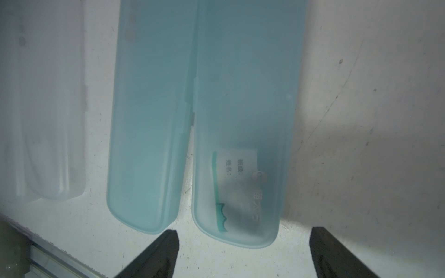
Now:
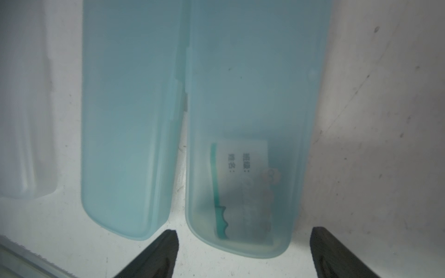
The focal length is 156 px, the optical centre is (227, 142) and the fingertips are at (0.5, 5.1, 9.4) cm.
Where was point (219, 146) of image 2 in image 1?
[219, 153]
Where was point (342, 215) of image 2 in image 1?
[323, 211]
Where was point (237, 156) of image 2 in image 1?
[233, 162]
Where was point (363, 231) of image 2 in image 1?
[341, 226]
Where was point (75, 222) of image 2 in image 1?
[98, 220]
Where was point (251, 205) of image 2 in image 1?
[244, 202]
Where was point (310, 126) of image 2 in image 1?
[290, 138]
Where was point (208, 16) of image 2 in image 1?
[210, 51]
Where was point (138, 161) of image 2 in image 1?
[153, 167]
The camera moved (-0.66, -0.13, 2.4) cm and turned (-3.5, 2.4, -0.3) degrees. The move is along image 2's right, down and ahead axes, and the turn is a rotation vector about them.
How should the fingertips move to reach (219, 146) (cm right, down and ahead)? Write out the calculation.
Match in image 1: (219, 153)
Lens distortion: small
With the camera's turn undone = (219, 153) rotated by (3.5, -2.4, 0.3) degrees = (212, 143)
Shift in x = 212 - 219 = -7 px, too small to triangulate
Depth by eye: about 11.0 cm
Right of the camera = (x - centre x) * depth / focal length = (219 - 227) * 11.0 / 156 = -0.6 cm
Down from the camera = (y - centre y) * depth / focal length = (146 - 142) * 11.0 / 156 = 0.3 cm
Offset = (right, down, depth) - fingertips = (-0.6, 0.3, 11.0) - (0.5, 5.1, 9.4) = (-1.1, -4.8, 1.6) cm
If I closed now, would that point be between the fingertips? no
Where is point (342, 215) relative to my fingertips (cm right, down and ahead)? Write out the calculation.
Match in image 1: (323, 211)
Lens distortion: small
With the camera's turn undone = (323, 211) rotated by (3.5, -2.4, 0.3) degrees = (312, 199)
Shift in x = 312 - 342 = -30 px
Pixels from centre = 312 - 227 = 85 px
Depth = (focal length * move right - pixels from centre * move ahead) / shift = (156 * (-0.66) - 85 * 2.4) / (-30) = (-102.96 - 204) / (-30) = -306.96 / (-30) = 10.2 cm
Right of the camera: about 7.6 cm
Down from the camera: about 4.4 cm
Offset = (right, down, depth) - fingertips = (7.6, 4.4, 10.2) - (0.5, 5.1, 9.4) = (7.1, -0.7, 0.8) cm
If I closed now, would that point be between the fingertips? no
